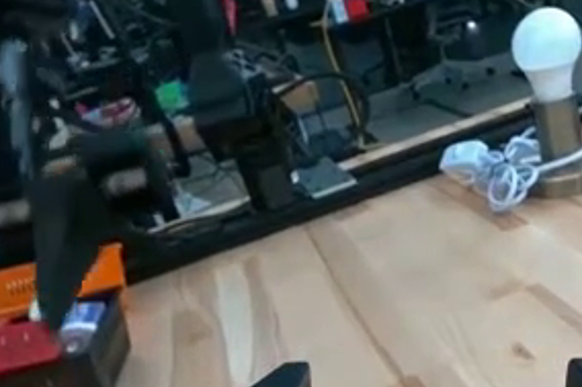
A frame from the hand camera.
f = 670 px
### How far does the white bulb near x=546, y=35 extend at its longest?
A) 18.8 cm
B) 12.3 cm
C) 28.7 cm
D) 8.0 cm
D

### Looking at the picture, what's the actual width of the white bulb near x=546, y=35?
A) 5.7 cm
B) 9.9 cm
A

### What's the camera depth reading for the white bulb near x=546, y=35?
A) 57.4 cm
B) 31.6 cm
A

